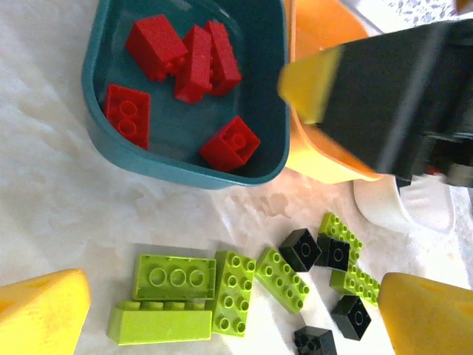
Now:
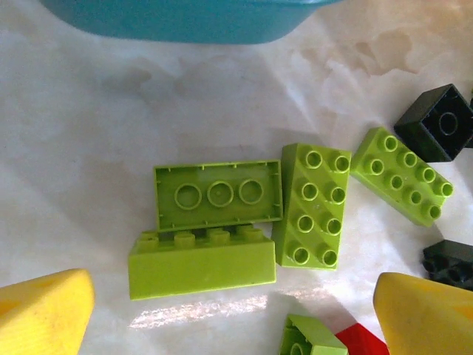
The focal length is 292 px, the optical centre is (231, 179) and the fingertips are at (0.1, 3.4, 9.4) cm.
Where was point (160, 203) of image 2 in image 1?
[139, 279]
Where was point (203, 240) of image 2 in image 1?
[166, 307]
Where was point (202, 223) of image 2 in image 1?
[164, 297]
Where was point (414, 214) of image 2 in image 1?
[289, 305]
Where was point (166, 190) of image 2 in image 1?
[145, 271]
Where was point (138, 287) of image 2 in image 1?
[125, 335]
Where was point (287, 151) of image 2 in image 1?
[219, 255]
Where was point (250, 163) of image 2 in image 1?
[199, 259]
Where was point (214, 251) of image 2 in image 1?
[176, 313]
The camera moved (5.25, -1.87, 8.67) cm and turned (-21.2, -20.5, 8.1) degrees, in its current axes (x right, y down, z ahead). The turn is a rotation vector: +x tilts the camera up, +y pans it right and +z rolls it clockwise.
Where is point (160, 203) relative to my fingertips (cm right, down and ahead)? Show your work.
In image 1: (139, 279)
Lens distortion: small
Corrected for the turn = (139, 279) rotated by (21.2, 20.5, -8.1) degrees = (255, 169)
Disparity in x = 255 - 160 = 95 px
Pixels from centre = 255 - 231 = 24 px
Depth = (focal length * move right - pixels from centre * move ahead) / disparity = (292 * 5.25 - 24 * 8.67) / 95 = (1533 - 208.08) / 95 = 1324.92 / 95 = 13.9 cm
Right of the camera = (x - centre x) * depth / focal length = (160 - 231) * 13.9 / 292 = -3.4 cm
Down from the camera = (y - centre y) * depth / focal length = (203 - 179) * 13.9 / 292 = 1.1 cm
Offset = (right, down, depth) - fingertips = (-3.4, 1.1, 13.9) - (0.1, 3.4, 9.4) = (-3.5, -2.3, 4.5) cm
Between the fingers? no
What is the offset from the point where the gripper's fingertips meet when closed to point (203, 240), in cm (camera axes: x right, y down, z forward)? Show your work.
In image 1: (166, 307)
Lens distortion: small
Corrected for the turn = (166, 307) rotated by (21.2, 20.5, -8.1) degrees = (283, 190)
Disparity in x = 283 - 203 = 80 px
Pixels from centre = 283 - 231 = 52 px
Depth = (focal length * move right - pixels from centre * move ahead) / disparity = (292 * 5.25 - 52 * 8.67) / 80 = (1533 - 450.84) / 80 = 1082.16 / 80 = 13.5 cm
Right of the camera = (x - centre x) * depth / focal length = (203 - 231) * 13.5 / 292 = -1.3 cm
Down from the camera = (y - centre y) * depth / focal length = (240 - 179) * 13.5 / 292 = 2.8 cm
Offset = (right, down, depth) - fingertips = (-1.3, 2.8, 13.5) - (0.1, 3.4, 9.4) = (-1.4, -0.6, 4.1) cm
Between the fingers? no
